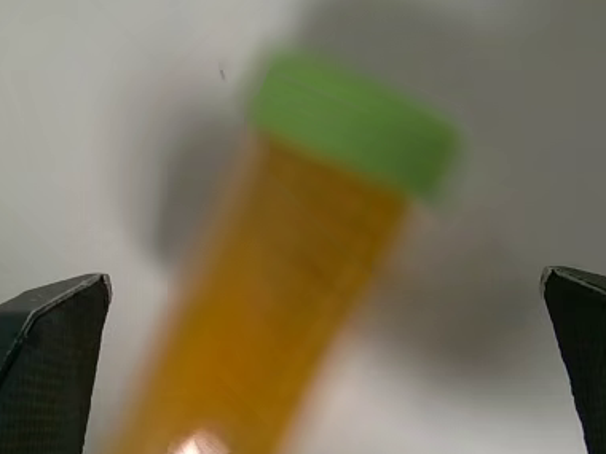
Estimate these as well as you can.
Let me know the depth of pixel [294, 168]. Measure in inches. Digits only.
4.3
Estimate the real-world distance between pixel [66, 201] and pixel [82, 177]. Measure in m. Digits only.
0.006
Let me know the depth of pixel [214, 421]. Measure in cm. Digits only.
10.9
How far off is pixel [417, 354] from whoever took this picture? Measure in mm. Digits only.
104
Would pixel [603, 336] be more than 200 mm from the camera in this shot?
No.
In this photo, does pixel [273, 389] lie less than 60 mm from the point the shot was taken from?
No.
